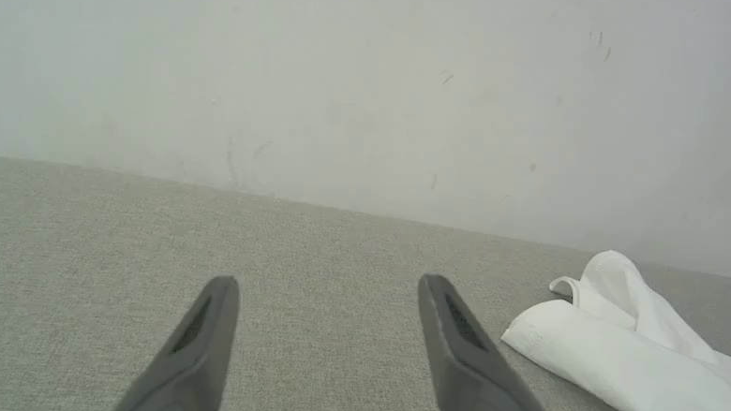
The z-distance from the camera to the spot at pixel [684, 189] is 683 millimetres.
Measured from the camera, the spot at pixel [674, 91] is 602 millimetres away.
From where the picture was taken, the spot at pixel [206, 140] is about 563 millimetres away.
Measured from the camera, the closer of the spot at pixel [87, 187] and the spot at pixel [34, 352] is the spot at pixel [34, 352].
